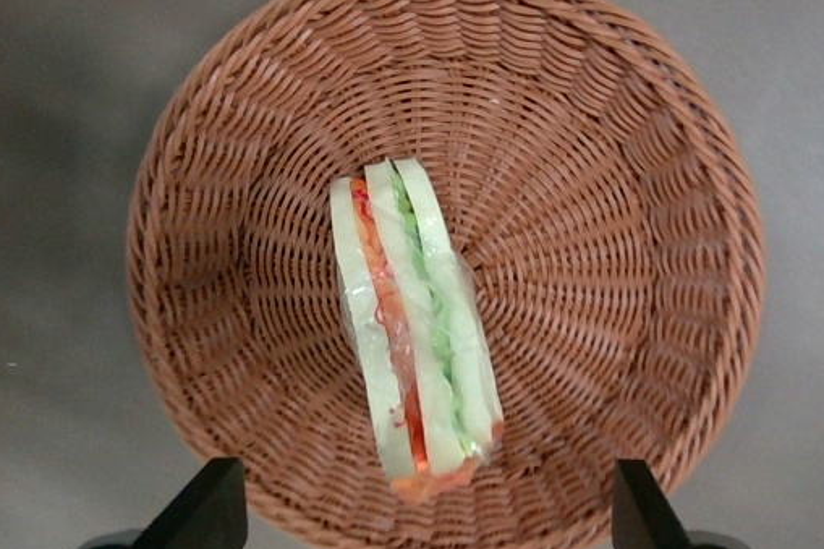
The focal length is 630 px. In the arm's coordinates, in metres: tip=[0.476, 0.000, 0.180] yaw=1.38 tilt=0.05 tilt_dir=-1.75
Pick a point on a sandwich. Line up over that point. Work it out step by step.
Sandwich: pixel (415, 340)
Spot straight below the gripper: (458, 368)
Offset right in the picture ~ -0.017 m
Offset up in the picture ~ 0.009 m
Picture right, in the arm's axes = (cos(yaw), sin(yaw)) = (cos(1.38), sin(1.38)) = (0.190, 0.982)
Picture up, in the arm's axes = (-sin(yaw), cos(yaw)) = (-0.982, 0.190)
Move = offset right * picture right + offset up * picture up = -0.017 * (0.190, 0.982) + 0.009 * (-0.982, 0.190) = (-0.012, -0.015) m
New position = tip + move = (0.476, 0.000) + (-0.012, -0.015) = (0.464, -0.015) m
Length of the move = sqrt((-0.012)**2 + (-0.015)**2) = 0.019 m
Already lined up (within 0.02 m)? 0.019 < 0.02, so yes
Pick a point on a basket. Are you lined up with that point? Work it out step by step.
Basket: pixel (203, 195)
Spot straight below the gripper: (458, 368)
Offset right in the picture ~ -0.127 m
Offset up in the picture ~ 0.064 m
Picture right, in the arm's axes = (cos(yaw), sin(yaw)) = (cos(1.38), sin(1.38)) = (0.190, 0.982)
Picture up, in the arm's axes = (-sin(yaw), cos(yaw)) = (-0.982, 0.190)
Move = offset right * picture right + offset up * picture up = -0.127 * (0.190, 0.982) + 0.064 * (-0.982, 0.190) = (-0.087, -0.113) m
New position = tip + move = (0.476, 0.000) + (-0.087, -0.113) = (0.389, -0.113) m
Length of the move = sqrt((-0.087)**2 + (-0.113)**2) = 0.143 m
Lined up (within 0.02 m)? 0.143 >= 0.02, so no
